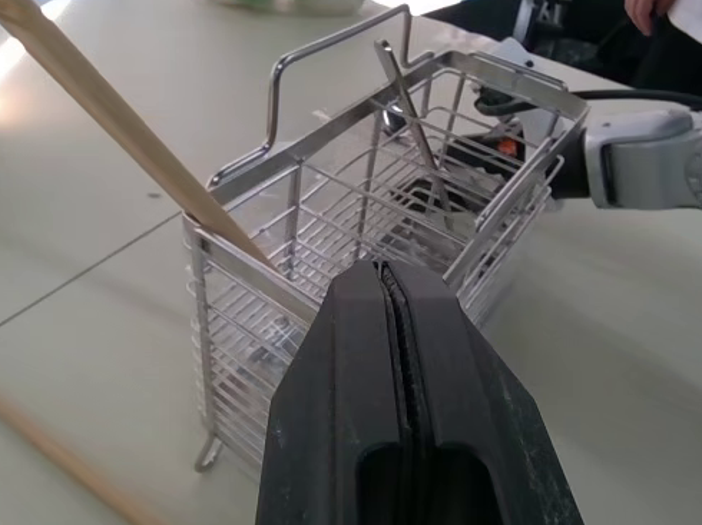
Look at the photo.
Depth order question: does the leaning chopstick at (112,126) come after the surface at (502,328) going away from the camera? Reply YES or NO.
NO.
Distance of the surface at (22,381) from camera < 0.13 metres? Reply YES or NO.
NO.
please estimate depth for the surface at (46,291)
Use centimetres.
32.7 centimetres.
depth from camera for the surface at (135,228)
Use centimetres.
37.4 centimetres.
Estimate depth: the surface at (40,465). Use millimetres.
255 millimetres.
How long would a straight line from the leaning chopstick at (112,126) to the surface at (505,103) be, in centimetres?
22.9 centimetres.
